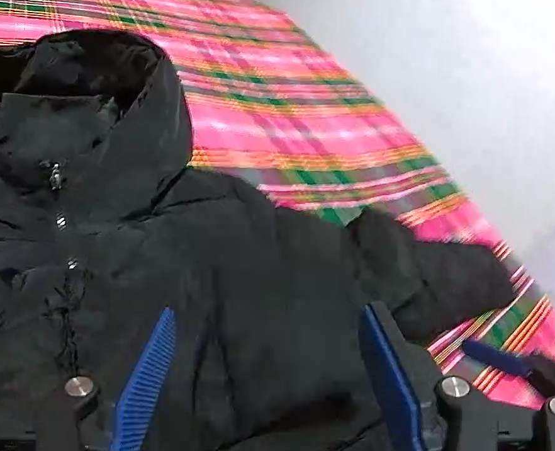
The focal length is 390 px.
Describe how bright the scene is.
Brightly and evenly lit

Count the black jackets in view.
One jacket

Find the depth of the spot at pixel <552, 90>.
1005 millimeters

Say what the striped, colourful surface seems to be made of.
Woven cloth

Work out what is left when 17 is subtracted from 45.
Subtracting 17 from 45 leaves 28.

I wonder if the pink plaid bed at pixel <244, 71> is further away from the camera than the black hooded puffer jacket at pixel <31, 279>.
Yes

